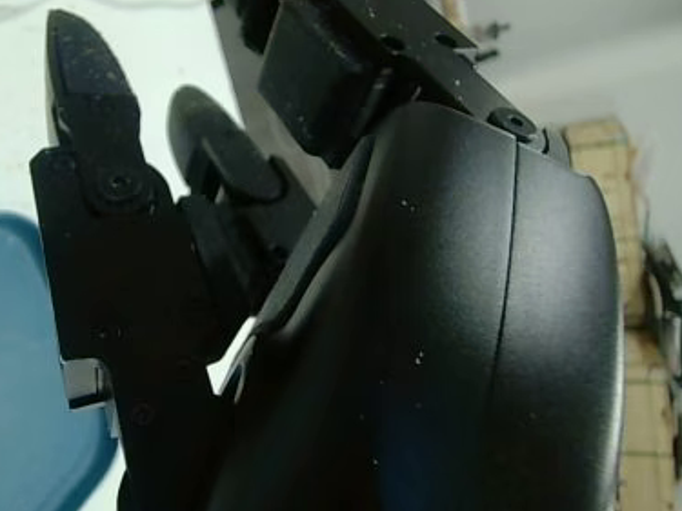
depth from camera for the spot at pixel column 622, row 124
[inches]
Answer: 106.3 in
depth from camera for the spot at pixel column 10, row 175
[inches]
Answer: 10.4 in
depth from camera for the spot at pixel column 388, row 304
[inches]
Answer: 2.6 in
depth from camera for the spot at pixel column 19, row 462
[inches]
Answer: 10.0 in
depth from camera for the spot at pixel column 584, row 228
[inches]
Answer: 3.3 in
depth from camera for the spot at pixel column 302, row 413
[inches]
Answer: 2.5 in
